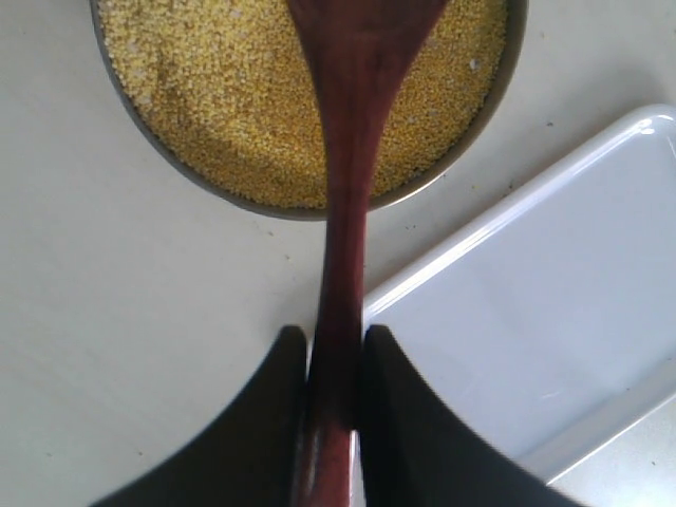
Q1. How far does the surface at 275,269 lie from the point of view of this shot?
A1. Approx. 0.279 meters

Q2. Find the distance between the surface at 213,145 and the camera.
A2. Approx. 0.196 meters

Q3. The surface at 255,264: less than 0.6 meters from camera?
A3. Yes

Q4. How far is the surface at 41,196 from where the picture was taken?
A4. Approx. 0.245 meters

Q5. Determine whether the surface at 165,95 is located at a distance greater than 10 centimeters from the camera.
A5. Yes

